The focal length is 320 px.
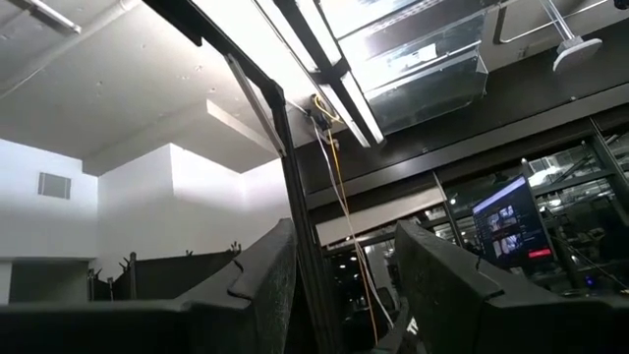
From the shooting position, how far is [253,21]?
2.336 metres

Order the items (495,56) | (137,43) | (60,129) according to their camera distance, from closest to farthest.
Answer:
(137,43)
(60,129)
(495,56)

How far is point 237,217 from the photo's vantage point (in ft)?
11.603

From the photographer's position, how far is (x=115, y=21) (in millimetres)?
2121

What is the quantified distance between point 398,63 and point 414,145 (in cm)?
130.3

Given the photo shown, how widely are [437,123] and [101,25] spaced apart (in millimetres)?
3210

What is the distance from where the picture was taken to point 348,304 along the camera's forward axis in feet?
11.932

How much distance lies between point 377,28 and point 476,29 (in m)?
0.785

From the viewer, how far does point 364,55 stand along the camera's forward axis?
239.9 cm

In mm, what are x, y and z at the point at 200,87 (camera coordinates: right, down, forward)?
(-1094, -815, 2863)

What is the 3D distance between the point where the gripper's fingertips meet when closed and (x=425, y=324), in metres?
0.037

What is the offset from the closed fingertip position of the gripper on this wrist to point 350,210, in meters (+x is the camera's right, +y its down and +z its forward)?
(0.338, 0.382, 3.706)

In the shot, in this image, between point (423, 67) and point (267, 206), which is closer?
point (423, 67)

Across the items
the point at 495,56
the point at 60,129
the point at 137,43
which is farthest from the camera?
the point at 495,56

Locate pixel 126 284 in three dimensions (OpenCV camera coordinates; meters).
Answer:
(-1.460, 0.803, 2.362)

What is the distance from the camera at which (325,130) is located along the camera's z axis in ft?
12.952

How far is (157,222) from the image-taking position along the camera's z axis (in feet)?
10.470

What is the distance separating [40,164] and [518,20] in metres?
4.977

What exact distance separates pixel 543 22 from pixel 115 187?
15.632 feet

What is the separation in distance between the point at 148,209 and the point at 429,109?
3.110 metres

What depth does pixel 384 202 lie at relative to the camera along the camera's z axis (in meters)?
3.705

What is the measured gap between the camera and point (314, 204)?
395.6 centimetres

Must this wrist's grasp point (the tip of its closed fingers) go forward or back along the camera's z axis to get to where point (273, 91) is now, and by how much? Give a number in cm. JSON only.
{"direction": "forward", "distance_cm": 81.9}

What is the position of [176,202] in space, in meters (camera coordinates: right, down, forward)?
(-1.440, 0.245, 3.155)

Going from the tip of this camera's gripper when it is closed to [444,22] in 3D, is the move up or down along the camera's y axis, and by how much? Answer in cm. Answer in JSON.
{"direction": "up", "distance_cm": 110.7}

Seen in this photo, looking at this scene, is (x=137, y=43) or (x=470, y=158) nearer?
(x=137, y=43)

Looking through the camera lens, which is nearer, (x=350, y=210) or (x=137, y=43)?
(x=137, y=43)
